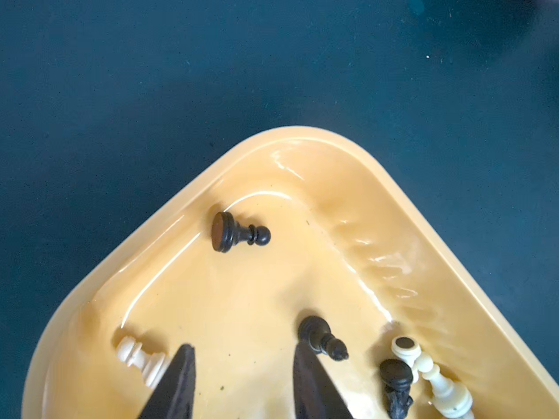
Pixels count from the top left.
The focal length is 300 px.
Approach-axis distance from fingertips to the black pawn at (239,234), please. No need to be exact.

approx. 7 centimetres

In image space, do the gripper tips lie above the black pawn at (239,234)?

no

